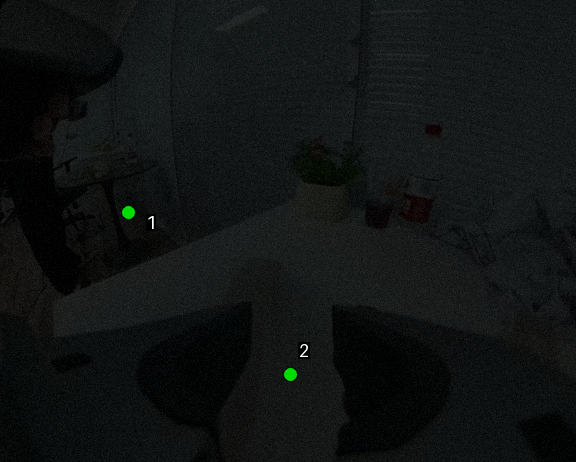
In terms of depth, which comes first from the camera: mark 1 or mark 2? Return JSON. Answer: {"value": "mark 2"}
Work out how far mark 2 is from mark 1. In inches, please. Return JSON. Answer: {"value_in": 119.1}
